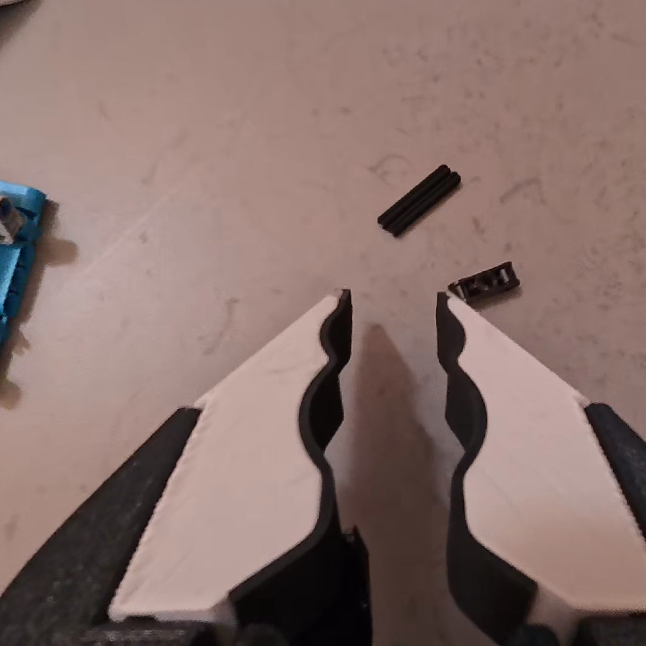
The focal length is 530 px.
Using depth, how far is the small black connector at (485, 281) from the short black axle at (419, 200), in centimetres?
3.5 centimetres

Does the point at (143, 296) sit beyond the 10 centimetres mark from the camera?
Yes

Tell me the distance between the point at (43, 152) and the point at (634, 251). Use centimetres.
20.0 centimetres

